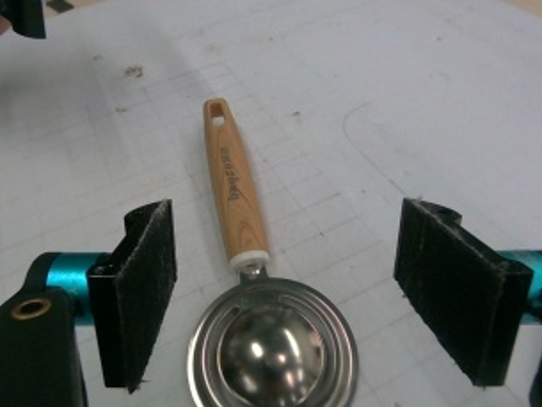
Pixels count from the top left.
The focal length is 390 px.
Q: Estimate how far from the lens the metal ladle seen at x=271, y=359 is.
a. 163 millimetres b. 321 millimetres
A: a
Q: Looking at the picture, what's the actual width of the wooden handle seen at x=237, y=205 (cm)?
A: 2.2 centimetres.
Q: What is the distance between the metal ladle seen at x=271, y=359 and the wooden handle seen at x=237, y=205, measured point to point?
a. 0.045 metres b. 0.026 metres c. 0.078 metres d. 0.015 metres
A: c
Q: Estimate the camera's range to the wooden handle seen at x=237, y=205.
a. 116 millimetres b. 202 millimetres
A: b
